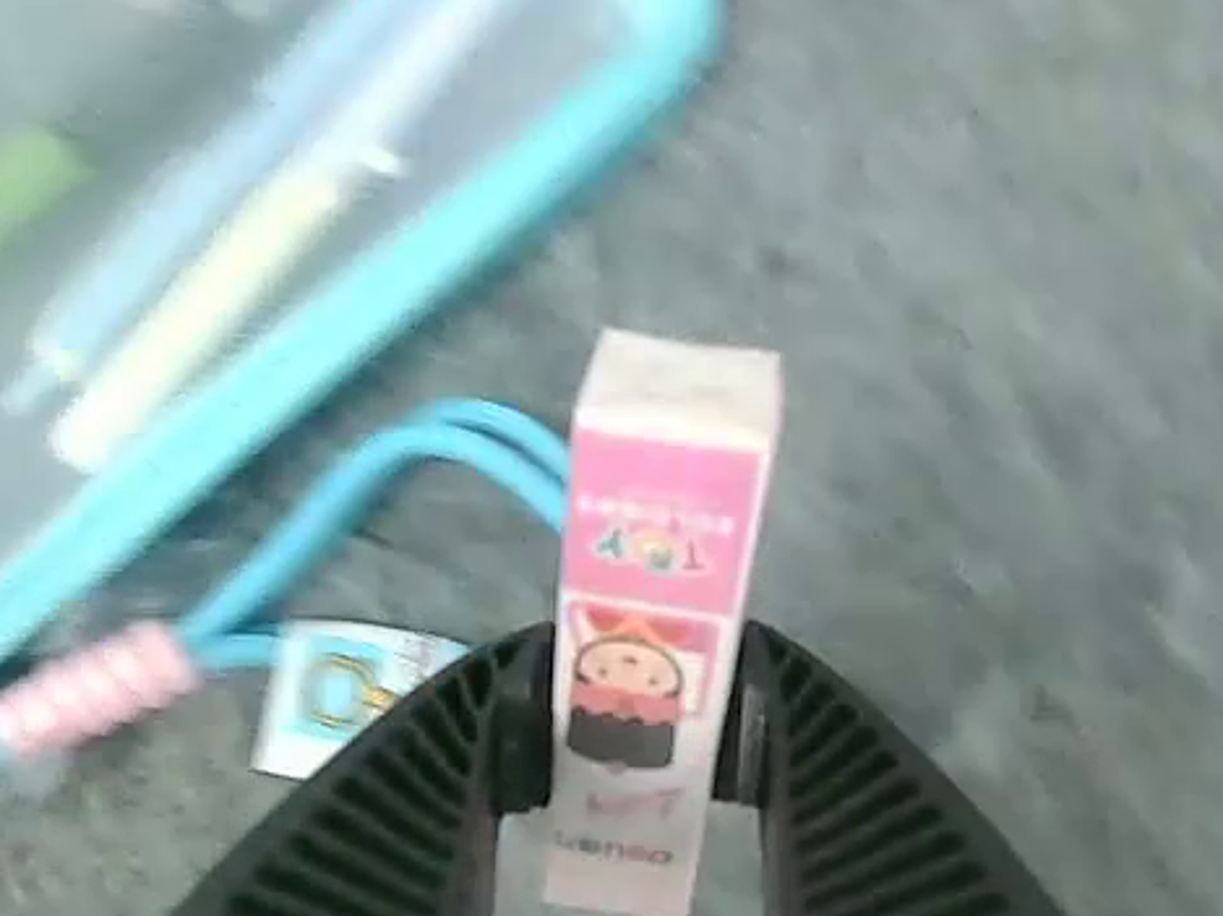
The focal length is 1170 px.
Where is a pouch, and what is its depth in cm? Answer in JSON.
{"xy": [246, 191], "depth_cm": 22.3}
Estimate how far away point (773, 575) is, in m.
0.23
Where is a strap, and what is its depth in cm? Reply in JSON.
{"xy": [392, 458], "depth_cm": 21.5}
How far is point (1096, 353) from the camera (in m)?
0.25
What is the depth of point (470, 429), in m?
0.22
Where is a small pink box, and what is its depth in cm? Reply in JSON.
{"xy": [666, 478], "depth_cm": 10.2}
